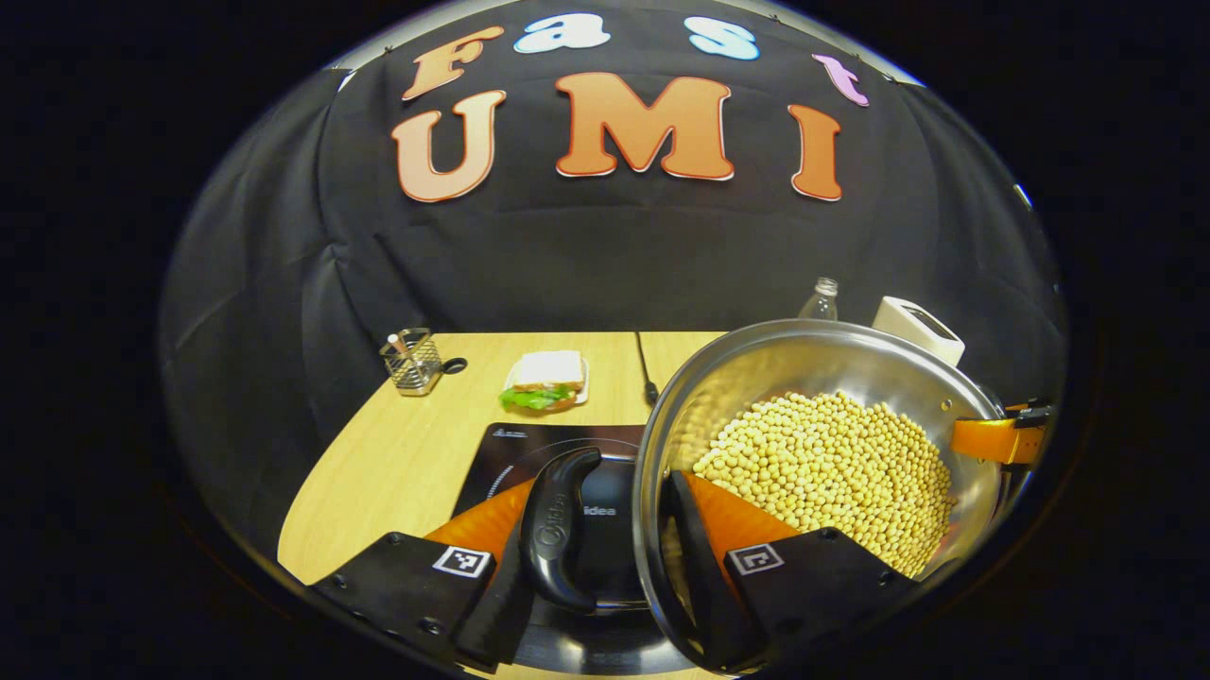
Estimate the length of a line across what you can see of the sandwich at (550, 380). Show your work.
True size ≈ 11.1 cm
Endpoints: (510, 380), (584, 380)
Size in the image = 584 - 510 = 74 px
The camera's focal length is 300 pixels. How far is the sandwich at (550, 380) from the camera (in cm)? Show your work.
Distance = focal length * true size / size in the image = 300 * 11.1 / 74 = 45.0 cm
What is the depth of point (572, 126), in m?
0.41
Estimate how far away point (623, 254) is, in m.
0.57
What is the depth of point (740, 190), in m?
0.47
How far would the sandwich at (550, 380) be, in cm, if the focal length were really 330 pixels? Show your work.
Distance = focal length * true size / size in the image = 330 * 11.1 / 74 = 49.5 cm
